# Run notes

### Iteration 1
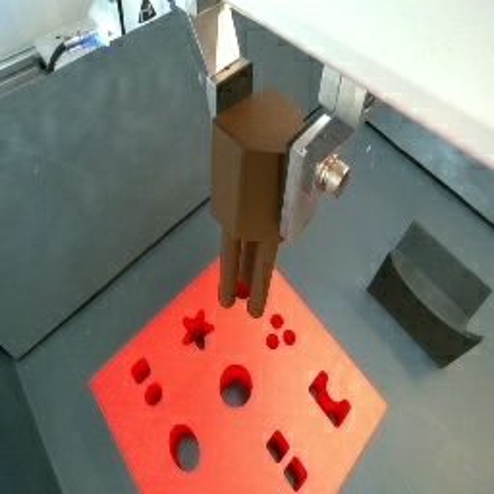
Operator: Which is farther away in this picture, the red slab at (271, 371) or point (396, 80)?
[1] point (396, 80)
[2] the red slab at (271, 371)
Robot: 2
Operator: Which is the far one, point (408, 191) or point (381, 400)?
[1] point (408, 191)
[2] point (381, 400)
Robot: 1
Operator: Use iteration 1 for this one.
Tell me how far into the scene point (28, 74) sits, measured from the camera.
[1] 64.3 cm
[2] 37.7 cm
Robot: 1

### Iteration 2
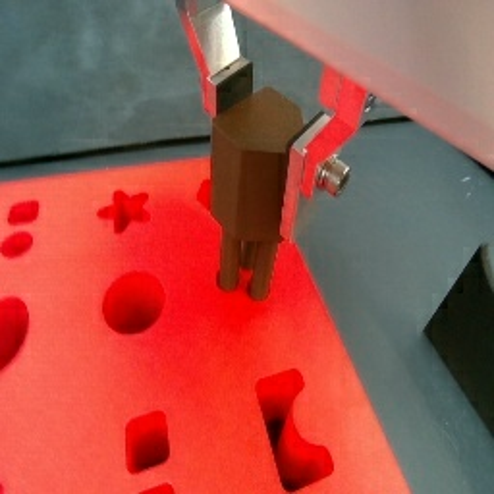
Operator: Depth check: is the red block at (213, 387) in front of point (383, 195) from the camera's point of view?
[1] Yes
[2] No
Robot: 1
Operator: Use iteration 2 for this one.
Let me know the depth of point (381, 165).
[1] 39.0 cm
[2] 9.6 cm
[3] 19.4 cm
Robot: 1
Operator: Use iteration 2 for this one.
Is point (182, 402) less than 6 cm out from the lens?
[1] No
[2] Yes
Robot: 1
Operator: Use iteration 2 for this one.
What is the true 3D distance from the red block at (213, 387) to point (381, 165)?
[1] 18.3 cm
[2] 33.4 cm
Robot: 2
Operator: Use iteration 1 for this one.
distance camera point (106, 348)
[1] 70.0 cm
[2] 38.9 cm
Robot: 2
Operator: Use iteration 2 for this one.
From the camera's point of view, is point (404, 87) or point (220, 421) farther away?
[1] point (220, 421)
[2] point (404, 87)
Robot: 1
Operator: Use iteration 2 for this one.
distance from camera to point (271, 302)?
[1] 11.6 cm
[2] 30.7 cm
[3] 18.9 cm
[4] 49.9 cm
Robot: 3
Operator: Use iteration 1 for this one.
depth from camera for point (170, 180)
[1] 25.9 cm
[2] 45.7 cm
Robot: 2
